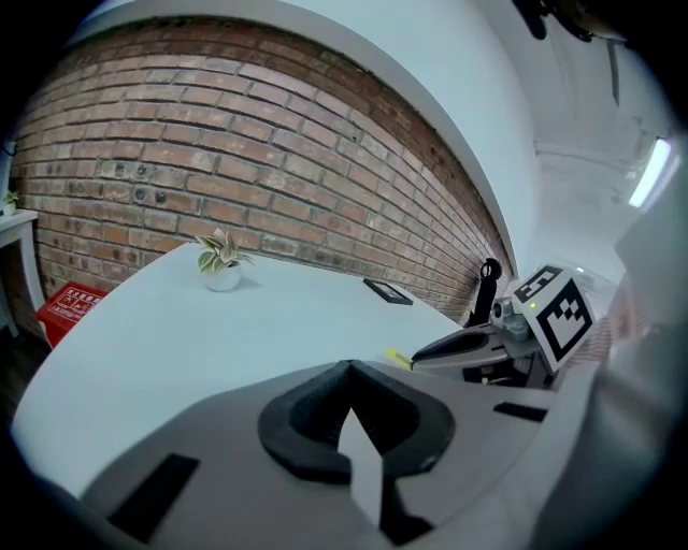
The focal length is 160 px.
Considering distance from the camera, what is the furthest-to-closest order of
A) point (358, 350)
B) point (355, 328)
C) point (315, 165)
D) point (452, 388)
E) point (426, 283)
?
point (426, 283) → point (315, 165) → point (355, 328) → point (358, 350) → point (452, 388)

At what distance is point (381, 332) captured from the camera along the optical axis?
0.929ft

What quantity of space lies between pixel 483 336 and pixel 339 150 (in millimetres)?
551

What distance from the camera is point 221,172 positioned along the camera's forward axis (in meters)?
0.31

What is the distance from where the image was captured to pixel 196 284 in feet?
0.67

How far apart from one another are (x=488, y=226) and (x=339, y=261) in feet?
4.15

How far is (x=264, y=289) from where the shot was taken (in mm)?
281

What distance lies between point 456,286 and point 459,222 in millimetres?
482

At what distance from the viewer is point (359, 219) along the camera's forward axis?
21.02 inches

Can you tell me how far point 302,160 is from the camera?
15.24 inches

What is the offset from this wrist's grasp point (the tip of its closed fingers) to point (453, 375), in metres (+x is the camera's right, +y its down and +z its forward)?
(0.098, 0.044, 0.018)

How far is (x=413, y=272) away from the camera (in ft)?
2.50

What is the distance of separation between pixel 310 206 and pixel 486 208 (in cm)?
120.1

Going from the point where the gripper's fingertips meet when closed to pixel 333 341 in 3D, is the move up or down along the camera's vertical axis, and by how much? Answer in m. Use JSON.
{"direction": "down", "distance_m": 0.038}

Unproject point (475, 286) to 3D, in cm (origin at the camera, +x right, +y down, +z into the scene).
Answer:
(119.9, 8.7, 125.8)

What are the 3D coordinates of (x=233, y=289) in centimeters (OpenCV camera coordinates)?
(-18.5, 2.1, 23.9)

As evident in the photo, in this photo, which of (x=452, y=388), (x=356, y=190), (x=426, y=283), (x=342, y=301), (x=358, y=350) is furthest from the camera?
(x=426, y=283)

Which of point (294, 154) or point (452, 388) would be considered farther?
point (294, 154)

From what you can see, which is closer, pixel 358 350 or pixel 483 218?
pixel 358 350

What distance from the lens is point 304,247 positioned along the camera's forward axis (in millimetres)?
489

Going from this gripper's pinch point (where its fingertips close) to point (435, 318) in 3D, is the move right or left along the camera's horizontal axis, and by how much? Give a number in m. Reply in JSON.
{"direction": "right", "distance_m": 0.274}

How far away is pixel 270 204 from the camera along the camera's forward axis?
0.40 metres

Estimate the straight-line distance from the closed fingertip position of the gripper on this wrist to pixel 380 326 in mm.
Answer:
208

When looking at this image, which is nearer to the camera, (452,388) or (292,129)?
(452,388)

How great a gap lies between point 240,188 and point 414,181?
610 millimetres

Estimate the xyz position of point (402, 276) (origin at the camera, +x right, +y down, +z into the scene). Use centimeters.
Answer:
(26.8, -0.1, 73.7)

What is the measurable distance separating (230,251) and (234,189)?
272 millimetres
